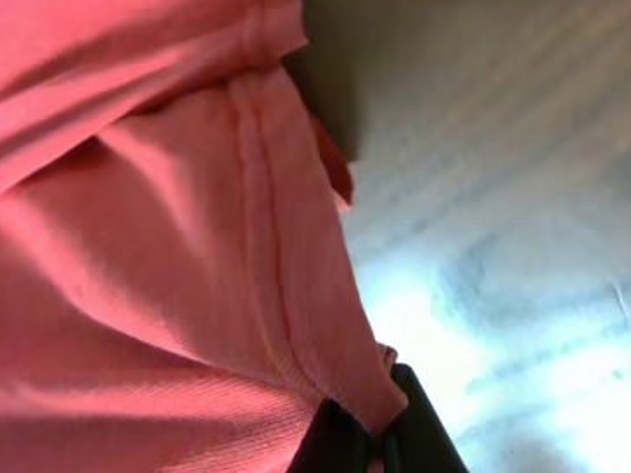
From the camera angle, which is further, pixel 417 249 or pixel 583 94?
pixel 417 249

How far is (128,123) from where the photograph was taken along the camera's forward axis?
0.213 m

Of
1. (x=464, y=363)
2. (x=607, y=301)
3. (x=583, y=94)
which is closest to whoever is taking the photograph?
(x=583, y=94)

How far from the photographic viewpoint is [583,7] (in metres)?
0.174

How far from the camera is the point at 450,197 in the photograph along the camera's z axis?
8.05 inches

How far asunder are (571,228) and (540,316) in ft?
0.122

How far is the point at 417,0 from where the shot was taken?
18.6 centimetres

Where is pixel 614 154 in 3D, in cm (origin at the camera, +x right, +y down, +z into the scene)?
(10.5, -2.9, 18.6)

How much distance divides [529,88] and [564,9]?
1.10 inches

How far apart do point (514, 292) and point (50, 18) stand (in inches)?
7.95

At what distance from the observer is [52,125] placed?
221 millimetres

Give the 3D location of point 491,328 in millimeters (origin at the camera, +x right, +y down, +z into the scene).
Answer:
(70, 36, 218)

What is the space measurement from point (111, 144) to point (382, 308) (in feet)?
0.399

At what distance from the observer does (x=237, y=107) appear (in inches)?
7.96

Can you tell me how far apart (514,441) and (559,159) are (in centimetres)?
12.0

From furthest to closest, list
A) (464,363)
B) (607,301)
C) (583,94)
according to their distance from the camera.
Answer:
(464,363) → (607,301) → (583,94)

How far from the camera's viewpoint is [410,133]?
7.89 inches

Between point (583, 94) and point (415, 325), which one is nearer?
point (583, 94)

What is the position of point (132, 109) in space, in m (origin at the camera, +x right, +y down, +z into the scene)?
(-0.067, -0.047, 0.212)

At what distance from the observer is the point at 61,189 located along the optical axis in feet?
0.742

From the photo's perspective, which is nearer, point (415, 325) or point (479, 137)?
point (479, 137)

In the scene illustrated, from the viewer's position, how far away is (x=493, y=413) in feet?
0.752

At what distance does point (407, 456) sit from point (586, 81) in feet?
0.532
